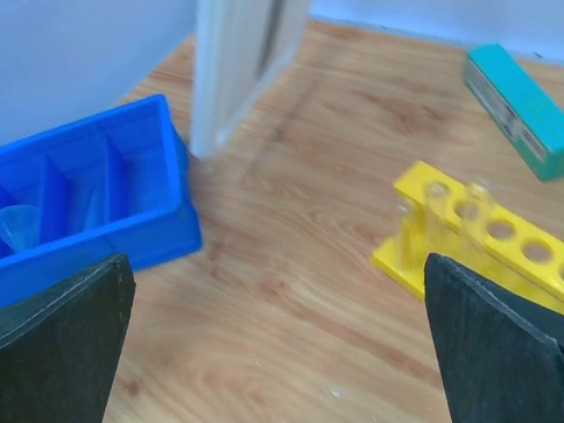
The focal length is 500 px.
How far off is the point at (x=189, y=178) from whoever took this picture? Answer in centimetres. 64.2 cm
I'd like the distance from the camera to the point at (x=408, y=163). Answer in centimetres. 58.3 cm
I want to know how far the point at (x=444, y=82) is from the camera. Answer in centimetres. 65.2 cm
